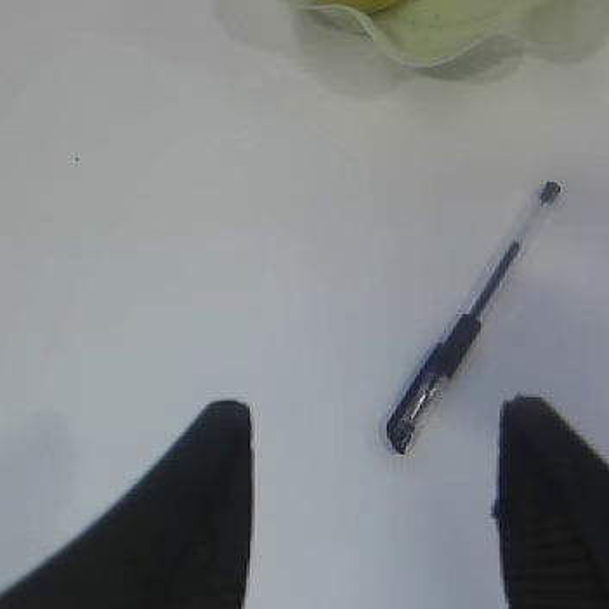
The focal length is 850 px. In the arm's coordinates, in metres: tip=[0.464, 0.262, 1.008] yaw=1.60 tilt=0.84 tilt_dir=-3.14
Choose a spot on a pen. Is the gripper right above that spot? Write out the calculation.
Pen: pixel (450, 351)
Spot straight below the gripper: (347, 594)
Offset right in the picture ~ 0.043 m
Offset up in the picture ~ 0.097 m
Picture right, in the arm's axes = (cos(yaw), sin(yaw)) = (cos(1.60), sin(1.60)) = (-0.029, 1.000)
Picture up, in the arm's axes = (-sin(yaw), cos(yaw)) = (-1.000, -0.029)
Move = offset right * picture right + offset up * picture up = 0.043 * (-0.029, 1.000) + 0.097 * (-1.000, -0.029) = (-0.098, 0.040) m
Target = tip + move = (0.464, 0.262) + (-0.098, 0.040) = (0.366, 0.302) m
Distance to move = sqrt((-0.098)**2 + 0.040**2) = 0.106 m
Lined up (within 0.02 m)? 0.106 >= 0.02, so no
